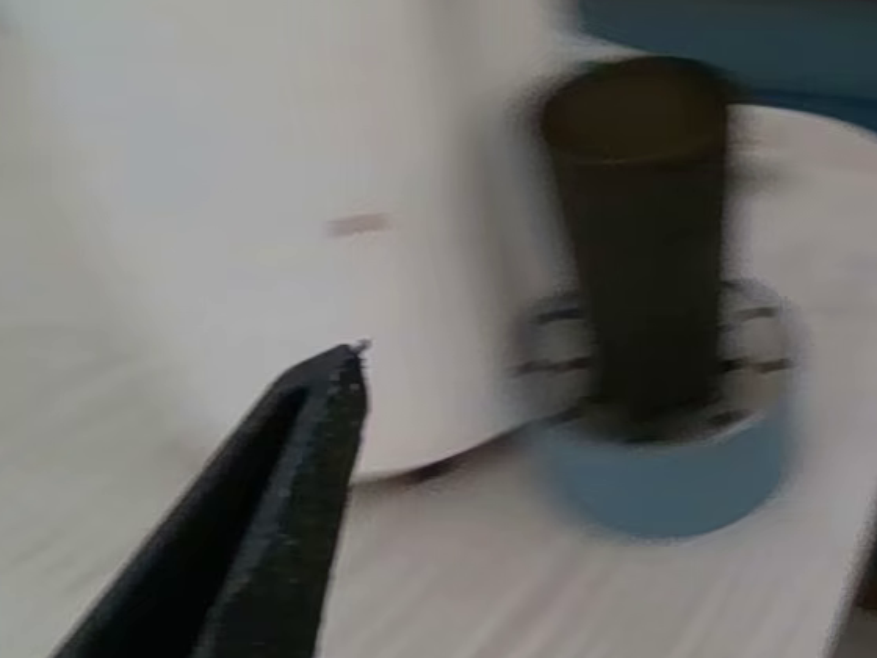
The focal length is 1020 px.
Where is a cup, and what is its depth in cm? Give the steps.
Position in the image: (636, 116)
Endpoints: (620, 416), (639, 56)
Apparent size = sqrt((639 - 620)^2 + (416 - 56)^2) = 361 px
True size: about 13.7 cm
Distance = focal length * true size / apparent size = 1020 * 13.7 / 361 = 38.7 cm
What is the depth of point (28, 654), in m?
0.423
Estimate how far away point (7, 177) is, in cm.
75.1
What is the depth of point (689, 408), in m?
0.401
